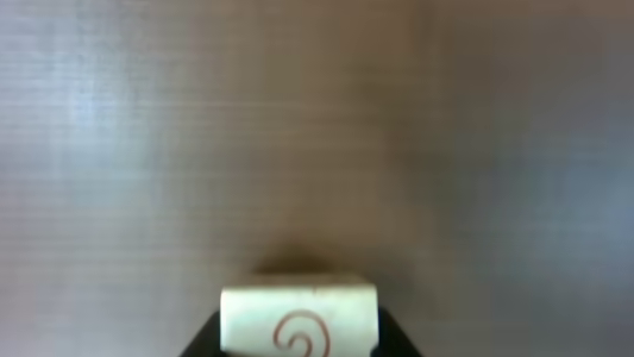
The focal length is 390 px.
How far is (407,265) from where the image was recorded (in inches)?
4.43

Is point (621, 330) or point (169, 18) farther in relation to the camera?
point (621, 330)

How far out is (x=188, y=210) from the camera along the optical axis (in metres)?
0.106

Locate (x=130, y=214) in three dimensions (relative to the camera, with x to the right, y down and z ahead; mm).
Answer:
(-52, 10, 104)

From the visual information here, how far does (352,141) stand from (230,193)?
3.7 centimetres

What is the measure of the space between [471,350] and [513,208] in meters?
0.045

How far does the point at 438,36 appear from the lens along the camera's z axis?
107 millimetres

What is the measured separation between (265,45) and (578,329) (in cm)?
12.6

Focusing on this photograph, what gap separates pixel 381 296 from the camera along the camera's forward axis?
11.3cm

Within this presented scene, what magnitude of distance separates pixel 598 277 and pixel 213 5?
13.7 centimetres

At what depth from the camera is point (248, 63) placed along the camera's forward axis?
103 millimetres

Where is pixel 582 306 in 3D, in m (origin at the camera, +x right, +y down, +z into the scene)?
(0.081, 0.039, 0.119)

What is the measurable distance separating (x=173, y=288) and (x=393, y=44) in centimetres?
9.1

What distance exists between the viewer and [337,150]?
0.353 feet

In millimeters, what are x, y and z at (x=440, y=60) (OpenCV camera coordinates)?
(34, -32, 108)

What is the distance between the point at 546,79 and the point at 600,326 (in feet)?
0.256

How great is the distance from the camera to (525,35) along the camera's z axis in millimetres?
109

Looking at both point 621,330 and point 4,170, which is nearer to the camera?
point 4,170

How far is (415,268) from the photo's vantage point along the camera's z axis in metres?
0.113

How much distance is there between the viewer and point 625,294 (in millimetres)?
120
